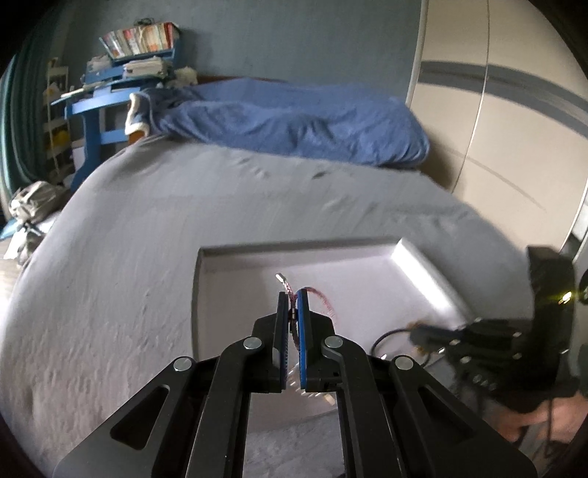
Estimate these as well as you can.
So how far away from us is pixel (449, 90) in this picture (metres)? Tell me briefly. The distance between the lens and pixel (449, 90) is 1.123 metres.
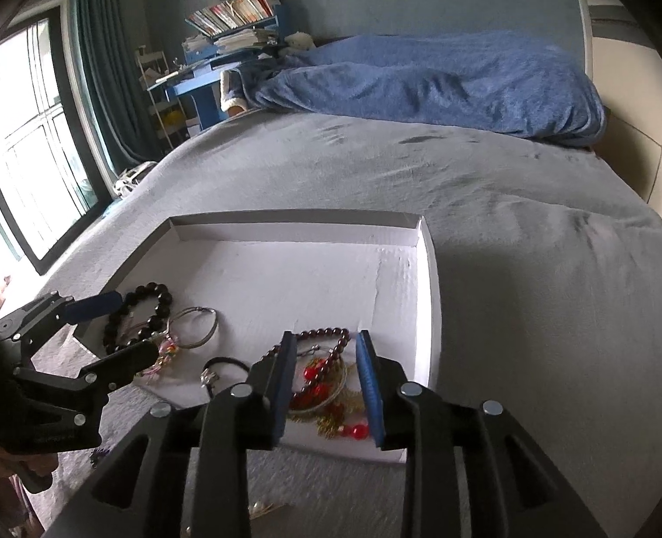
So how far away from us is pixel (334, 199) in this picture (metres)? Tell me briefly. The distance between the lens and pixel (334, 199) is 0.337 metres.
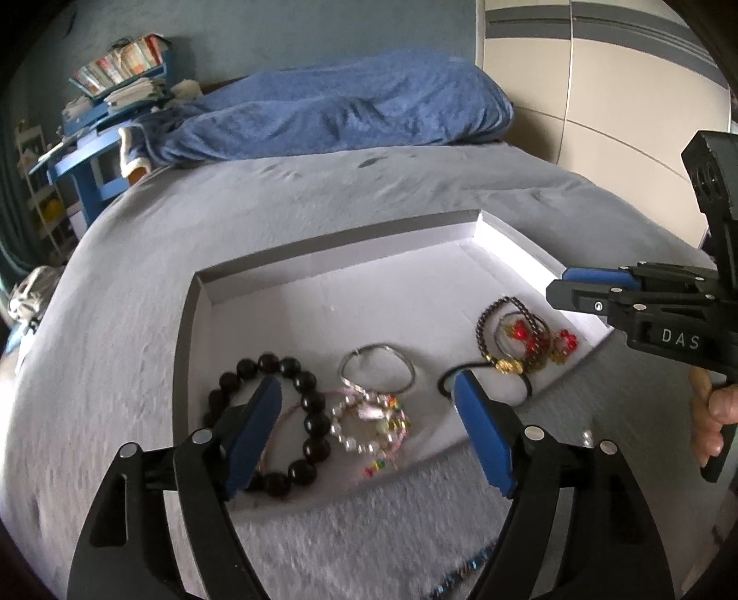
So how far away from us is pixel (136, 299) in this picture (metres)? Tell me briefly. The distance between the lens and pixel (136, 299) is 0.237 metres.
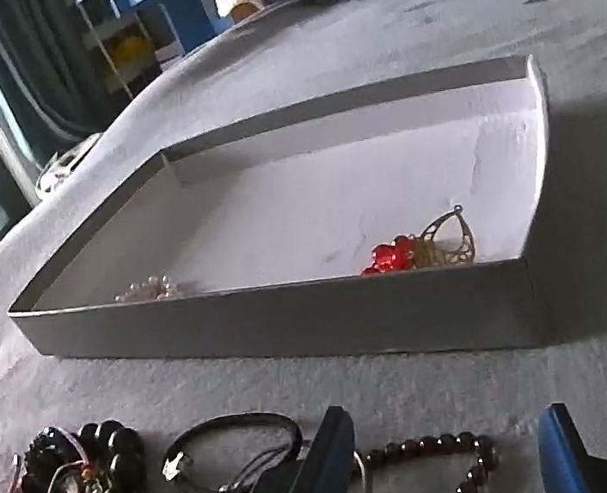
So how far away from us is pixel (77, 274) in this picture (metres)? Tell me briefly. The distance between the lens and pixel (77, 274) is 0.339 metres.
